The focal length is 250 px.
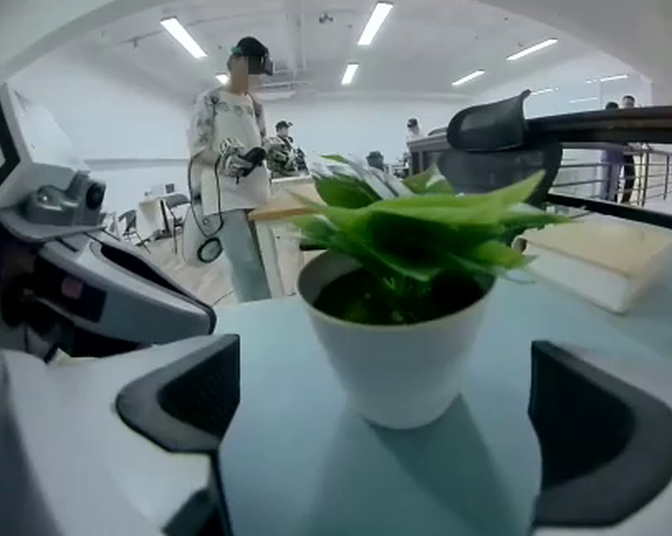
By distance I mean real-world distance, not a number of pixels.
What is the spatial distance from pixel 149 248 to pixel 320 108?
14.903 ft

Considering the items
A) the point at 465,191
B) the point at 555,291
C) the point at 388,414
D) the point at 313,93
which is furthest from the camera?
the point at 313,93

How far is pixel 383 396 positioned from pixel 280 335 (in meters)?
0.157

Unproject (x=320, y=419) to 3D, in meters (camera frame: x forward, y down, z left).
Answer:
(0.167, 0.105, 0.013)

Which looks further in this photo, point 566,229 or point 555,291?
point 566,229

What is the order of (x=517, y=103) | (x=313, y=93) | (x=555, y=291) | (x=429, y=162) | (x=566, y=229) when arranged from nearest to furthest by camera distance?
(x=555, y=291), (x=566, y=229), (x=517, y=103), (x=429, y=162), (x=313, y=93)

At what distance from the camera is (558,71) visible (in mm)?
2839

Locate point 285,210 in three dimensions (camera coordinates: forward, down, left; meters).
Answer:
(0.960, -0.218, 0.200)

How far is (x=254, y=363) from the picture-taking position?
227mm

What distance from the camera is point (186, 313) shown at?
0.143 meters

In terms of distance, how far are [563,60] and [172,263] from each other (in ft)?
25.496

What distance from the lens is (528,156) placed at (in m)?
0.441

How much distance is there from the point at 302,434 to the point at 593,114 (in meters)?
0.759

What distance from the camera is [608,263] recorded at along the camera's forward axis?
165mm

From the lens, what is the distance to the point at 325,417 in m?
0.167

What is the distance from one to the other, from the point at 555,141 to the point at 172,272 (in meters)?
3.419

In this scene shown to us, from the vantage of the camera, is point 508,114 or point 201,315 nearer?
point 201,315

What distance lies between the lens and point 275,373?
0.700ft

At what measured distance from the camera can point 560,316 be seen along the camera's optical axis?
0.186m

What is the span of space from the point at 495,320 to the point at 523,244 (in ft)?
0.463

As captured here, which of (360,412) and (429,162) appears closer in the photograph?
(360,412)

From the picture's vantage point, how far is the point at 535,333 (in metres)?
0.182

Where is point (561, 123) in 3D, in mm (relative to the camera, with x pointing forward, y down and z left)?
(396, -344, -557)
